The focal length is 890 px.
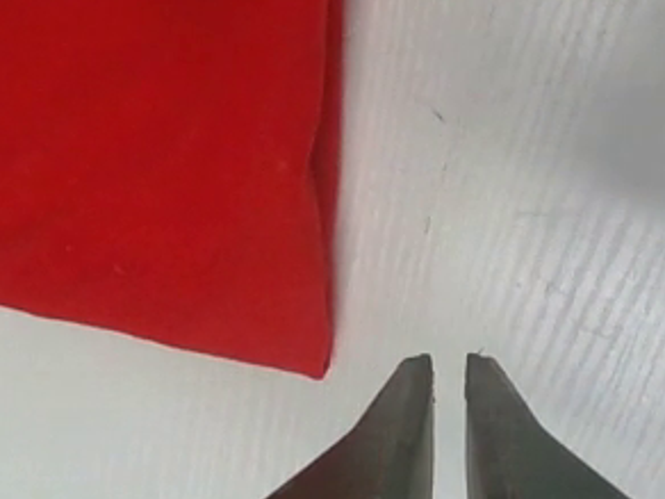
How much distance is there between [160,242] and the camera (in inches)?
9.32

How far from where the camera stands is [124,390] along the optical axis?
0.280 m

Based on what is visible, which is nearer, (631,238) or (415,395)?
(415,395)

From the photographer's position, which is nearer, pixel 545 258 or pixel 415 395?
pixel 415 395

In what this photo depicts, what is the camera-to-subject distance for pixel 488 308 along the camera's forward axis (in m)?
0.223

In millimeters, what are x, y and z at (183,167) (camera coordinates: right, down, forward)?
(-35, -20, 226)

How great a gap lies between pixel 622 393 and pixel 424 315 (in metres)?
0.054

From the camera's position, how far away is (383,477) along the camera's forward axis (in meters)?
0.094

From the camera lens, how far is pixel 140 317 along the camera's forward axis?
0.818 feet

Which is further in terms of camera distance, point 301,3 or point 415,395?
point 301,3

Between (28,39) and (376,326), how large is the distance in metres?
0.110

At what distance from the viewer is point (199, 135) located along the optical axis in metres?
0.221

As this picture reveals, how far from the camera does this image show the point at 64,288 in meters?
0.251

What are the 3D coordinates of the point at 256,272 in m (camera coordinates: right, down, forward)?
(-0.019, 0.005, 0.233)

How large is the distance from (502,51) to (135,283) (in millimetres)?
113

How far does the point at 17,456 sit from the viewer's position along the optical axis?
0.308 m

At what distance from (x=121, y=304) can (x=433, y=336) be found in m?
0.084

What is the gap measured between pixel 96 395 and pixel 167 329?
5.1cm

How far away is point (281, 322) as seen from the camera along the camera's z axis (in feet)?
0.780

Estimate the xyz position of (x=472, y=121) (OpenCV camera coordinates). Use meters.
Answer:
(0.033, -0.031, 0.210)

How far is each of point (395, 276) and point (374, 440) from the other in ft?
0.415
